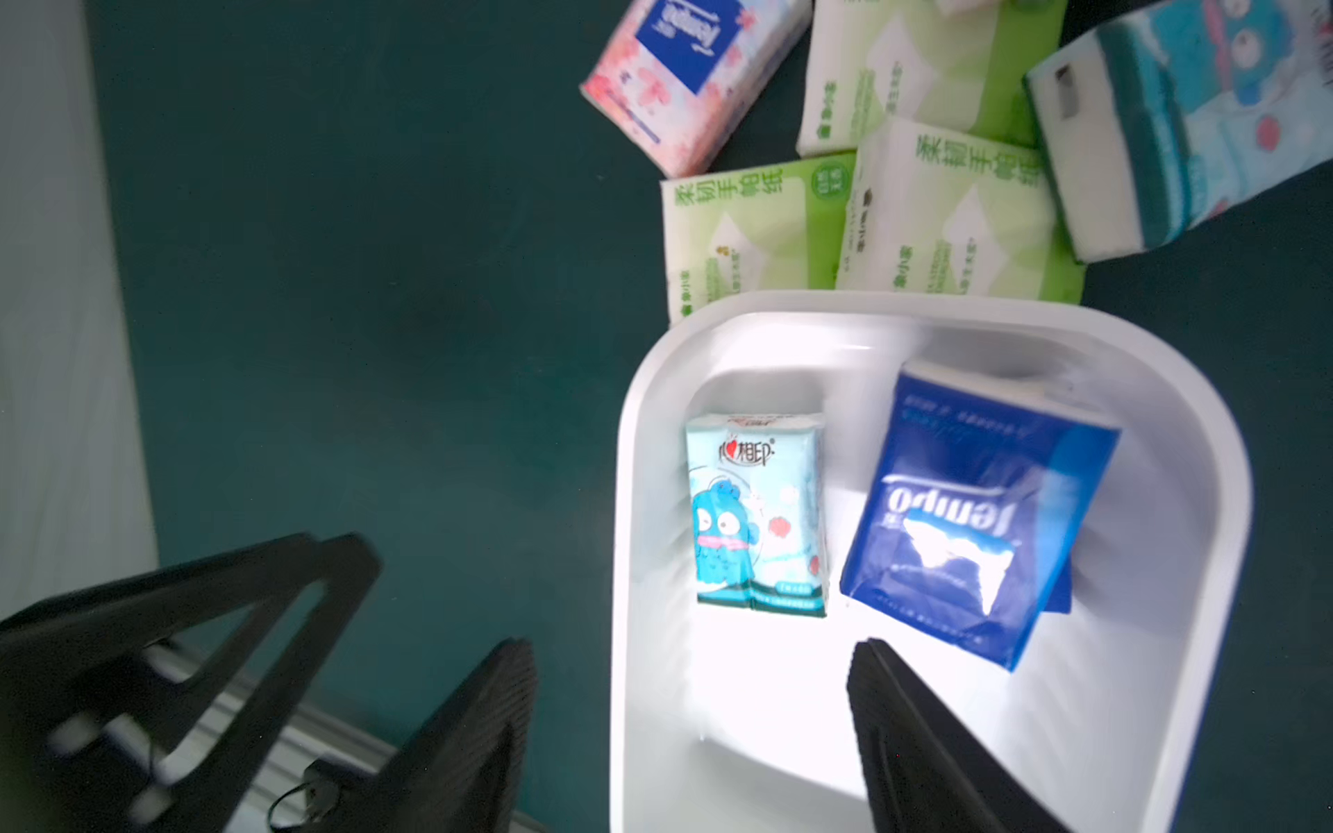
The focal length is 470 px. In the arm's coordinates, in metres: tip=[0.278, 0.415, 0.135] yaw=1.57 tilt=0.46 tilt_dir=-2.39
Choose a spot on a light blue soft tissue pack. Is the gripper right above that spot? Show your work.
Light blue soft tissue pack: at (756, 513)
Where the gripper would land: (764, 523)
Error right in the image ≈ -0.003 m
Error up in the image ≈ 0.003 m
Image right, in the arm's axes = (cos(yaw), sin(yaw)) = (cos(1.57), sin(1.57)) = (0.001, 1.000)
Image up, in the arm's axes = (-sin(yaw), cos(yaw)) = (-1.000, 0.001)
Move = error right × image right + error up × image up = -0.003 × (0.001, 1.000) + 0.003 × (-1.000, 0.001) = (-0.003, -0.003) m
Goal = tip + move = (0.278, 0.415) + (-0.003, -0.003) = (0.275, 0.412) m
Distance to move = √((-0.003)² + (-0.003)²) = 0.004 m
Lined up (within 0.02 m)? 0.004 < 0.02, so yes
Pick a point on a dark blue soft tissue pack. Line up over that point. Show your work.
Dark blue soft tissue pack: at (966, 519)
Where the gripper would land: (764, 523)
Error right in the image ≈ 0.061 m
Error up in the image ≈ 0.015 m
Image right, in the arm's axes = (cos(yaw), sin(yaw)) = (cos(1.57), sin(1.57)) = (0.001, 1.000)
Image up, in the arm's axes = (-sin(yaw), cos(yaw)) = (-1.000, 0.001)
Move = error right × image right + error up × image up = 0.061 × (0.001, 1.000) + 0.015 × (-1.000, 0.001) = (-0.015, 0.061) m
Goal = tip + move = (0.278, 0.415) + (-0.015, 0.061) = (0.263, 0.476) m
Distance to move = √((-0.015)² + 0.061²) = 0.063 m
Already lined up (within 0.02 m)? 0.063 ≥ 0.02, so no
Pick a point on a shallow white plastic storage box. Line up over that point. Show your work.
Shallow white plastic storage box: at (1188, 448)
Where the gripper would land: (764, 523)
Error right in the image ≈ 0.108 m
Error up in the image ≈ 0.039 m
Image right, in the arm's axes = (cos(yaw), sin(yaw)) = (cos(1.57), sin(1.57)) = (0.001, 1.000)
Image up, in the arm's axes = (-sin(yaw), cos(yaw)) = (-1.000, 0.001)
Move = error right × image right + error up × image up = 0.108 × (0.001, 1.000) + 0.039 × (-1.000, 0.001) = (-0.039, 0.108) m
Goal = tip + move = (0.278, 0.415) + (-0.039, 0.108) = (0.239, 0.523) m
Distance to move = √((-0.039)² + 0.108²) = 0.115 m
Already lined up (within 0.02 m)? 0.115 ≥ 0.02, so no
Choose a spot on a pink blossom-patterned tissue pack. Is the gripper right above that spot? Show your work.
Pink blossom-patterned tissue pack: at (684, 72)
Where the gripper would land: (764, 523)
Error right in the image ≈ -0.033 m
Error up in the image ≈ 0.152 m
Image right, in the arm's axes = (cos(yaw), sin(yaw)) = (cos(1.57), sin(1.57)) = (0.001, 1.000)
Image up, in the arm's axes = (-sin(yaw), cos(yaw)) = (-1.000, 0.001)
Move = error right × image right + error up × image up = -0.033 × (0.001, 1.000) + 0.152 × (-1.000, 0.001) = (-0.152, -0.033) m
Goal = tip + move = (0.278, 0.415) + (-0.152, -0.033) = (0.126, 0.382) m
Distance to move = √((-0.152)² + (-0.033)²) = 0.156 m
Lined up (within 0.02 m)? 0.156 ≥ 0.02, so no
